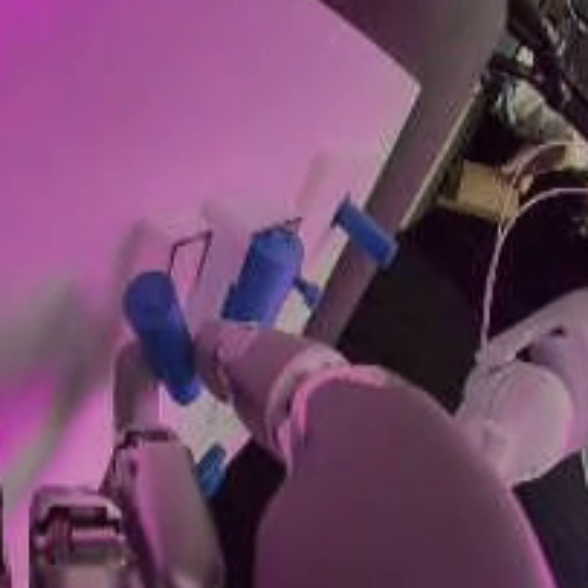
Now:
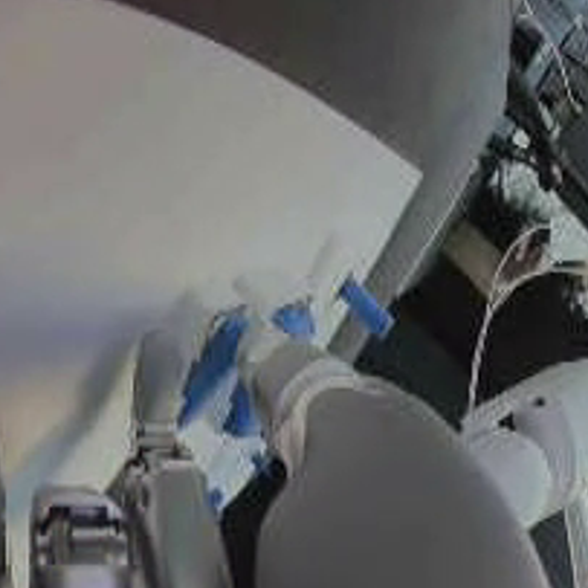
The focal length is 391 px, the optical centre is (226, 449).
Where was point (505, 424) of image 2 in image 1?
[522, 356]
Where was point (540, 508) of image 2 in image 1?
[559, 447]
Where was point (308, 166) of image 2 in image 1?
[289, 71]
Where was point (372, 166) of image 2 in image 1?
[365, 75]
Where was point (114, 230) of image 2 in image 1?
[47, 158]
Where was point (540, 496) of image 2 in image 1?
[560, 434]
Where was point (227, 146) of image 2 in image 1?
[182, 46]
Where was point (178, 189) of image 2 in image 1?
[124, 102]
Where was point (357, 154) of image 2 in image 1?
[347, 60]
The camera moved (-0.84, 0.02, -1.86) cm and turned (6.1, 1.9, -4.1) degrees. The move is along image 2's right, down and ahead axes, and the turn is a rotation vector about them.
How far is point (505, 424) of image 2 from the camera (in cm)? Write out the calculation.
In image 1: (522, 356)
Lens distortion: too large to triangulate
Depth by eye ≈ 32.5 cm
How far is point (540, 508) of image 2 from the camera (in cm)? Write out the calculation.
In image 1: (559, 447)
Lens distortion: too large to triangulate
Depth by eye ≈ 29.4 cm
